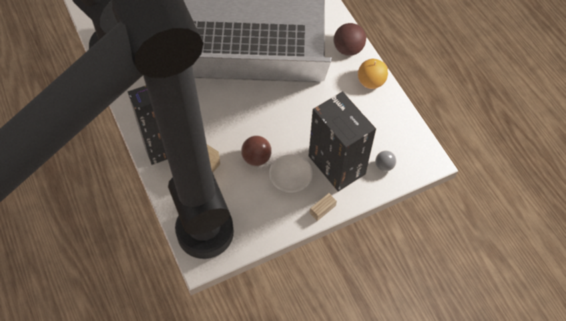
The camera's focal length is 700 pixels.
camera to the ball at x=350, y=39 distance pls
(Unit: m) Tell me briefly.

Along the camera's viewing axis, the ball at x=350, y=39 is 1.39m out.

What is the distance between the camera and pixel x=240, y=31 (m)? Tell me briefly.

Pixel x=240, y=31 sits 1.46m from the camera.

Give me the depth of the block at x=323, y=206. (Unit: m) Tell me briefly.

Along the camera's viewing axis, the block at x=323, y=206 is 1.25m out.

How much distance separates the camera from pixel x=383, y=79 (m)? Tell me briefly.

From the viewpoint of this photo, pixel x=383, y=79 is 1.37m away.

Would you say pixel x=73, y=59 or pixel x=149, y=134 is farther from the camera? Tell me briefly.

Out of pixel x=73, y=59 and pixel x=149, y=134, the one further from the camera is pixel x=73, y=59.

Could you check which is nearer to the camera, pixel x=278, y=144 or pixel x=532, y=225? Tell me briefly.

Measured from the camera, the closer of pixel x=278, y=144 and pixel x=532, y=225 is pixel x=278, y=144.

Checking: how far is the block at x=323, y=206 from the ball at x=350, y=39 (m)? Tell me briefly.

The 3D distance between the block at x=323, y=206 and the ball at x=350, y=39 comes to 0.36m.

